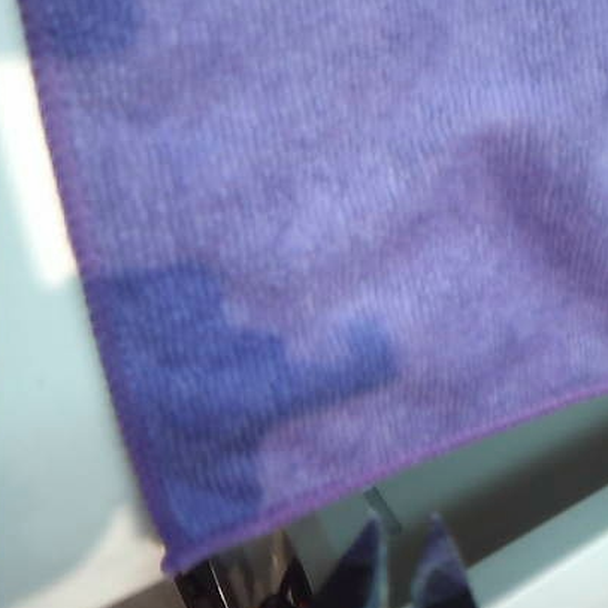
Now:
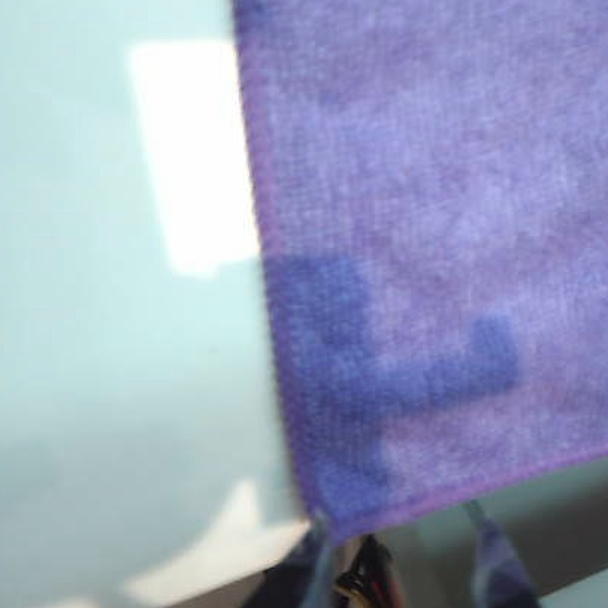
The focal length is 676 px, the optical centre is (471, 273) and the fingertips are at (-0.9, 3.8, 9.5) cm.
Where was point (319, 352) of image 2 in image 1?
[154, 374]
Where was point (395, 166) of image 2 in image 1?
[214, 180]
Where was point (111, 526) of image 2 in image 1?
out of view
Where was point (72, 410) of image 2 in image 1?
out of view
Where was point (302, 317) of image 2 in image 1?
[132, 340]
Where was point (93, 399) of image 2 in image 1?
out of view
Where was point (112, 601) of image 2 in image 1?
out of view
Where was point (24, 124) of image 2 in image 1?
out of view
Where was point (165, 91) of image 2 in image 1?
out of view
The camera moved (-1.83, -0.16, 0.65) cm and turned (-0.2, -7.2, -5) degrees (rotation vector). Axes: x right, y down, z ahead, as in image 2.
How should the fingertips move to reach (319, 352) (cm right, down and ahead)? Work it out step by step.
Same point in image 1: (154, 374)
Lens distortion: small
Without the rotation = (154, 374) rotated by (0.2, 7.2, 5) degrees = (245, 344)
Disparity in x = 245 - 319 = -74 px
Pixels from centre = 245 - 471 = -226 px
Depth = (focal length * move right - pixels from centre * move ahead) / disparity = (676 * (-1.83) - (-226) * 0.65) / (-74) = (-1237.08 - (-146.9)) / (-74) = -1090.18 / (-74) = 14.7 cm
Right of the camera = (x - centre x) * depth / focal length = (319 - 471) * 14.7 / 676 = -3.3 cm
Down from the camera = (y - centre y) * depth / focal length = (352 - 273) * 14.7 / 676 = 1.7 cm
From the fingertips = (right, down, depth) - fingertips = (-3.3, 1.7, 14.7) - (-0.9, 3.8, 9.5) = (-2.4, -2.1, 5.2) cm
Would the fingertips close on that exact spot? no
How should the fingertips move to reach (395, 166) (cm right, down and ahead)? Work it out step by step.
Same point in image 1: (214, 180)
Lens distortion: small
Without the rotation = (214, 180) rotated by (0.2, 7.2, 5) degrees = (316, 164)
Disparity in x = 316 - 395 = -79 px
Pixels from centre = 316 - 471 = -155 px
Depth = (focal length * move right - pixels from centre * move ahead) / disparity = (676 * (-1.83) - (-155) * 0.65) / (-79) = (-1237.08 - (-100.75)) / (-79) = -1136.33 / (-79) = 14.4 cm
Right of the camera = (x - centre x) * depth / focal length = (395 - 471) * 14.4 / 676 = -1.6 cm
Down from the camera = (y - centre y) * depth / focal length = (166 - 273) * 14.4 / 676 = -2.3 cm
From the fingertips = (right, down, depth) - fingertips = (-1.6, -2.3, 14.4) - (-0.9, 3.8, 9.5) = (-0.7, -6.1, 4.9) cm
Would the fingertips close on that exact spot? no
